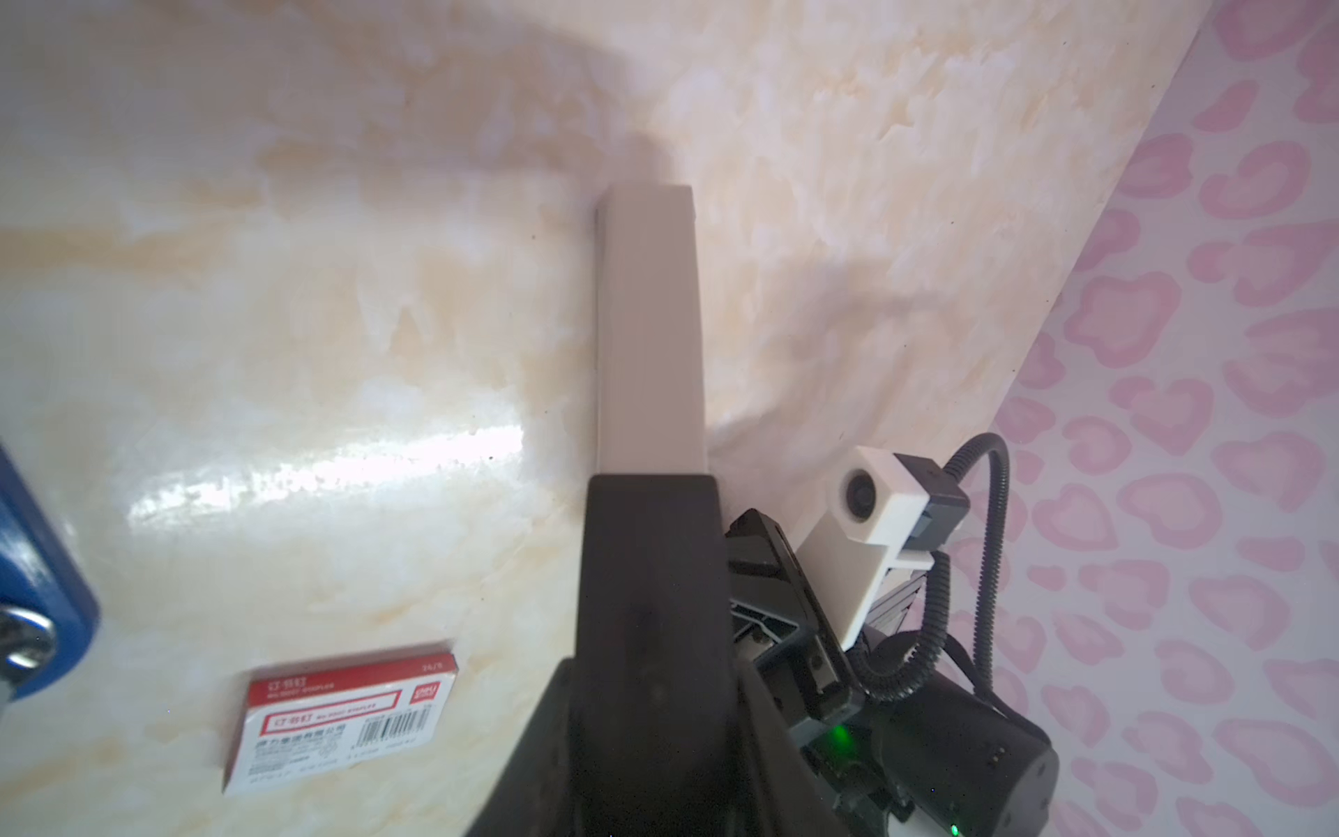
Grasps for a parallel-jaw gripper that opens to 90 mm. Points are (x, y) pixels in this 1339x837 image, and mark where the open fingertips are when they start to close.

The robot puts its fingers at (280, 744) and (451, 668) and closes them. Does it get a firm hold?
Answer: No

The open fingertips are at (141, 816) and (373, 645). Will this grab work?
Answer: No

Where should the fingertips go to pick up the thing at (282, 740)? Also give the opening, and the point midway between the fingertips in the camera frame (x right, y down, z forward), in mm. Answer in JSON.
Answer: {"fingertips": [[199, 750], [462, 668]], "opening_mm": 86, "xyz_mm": [-119, 105, 184]}

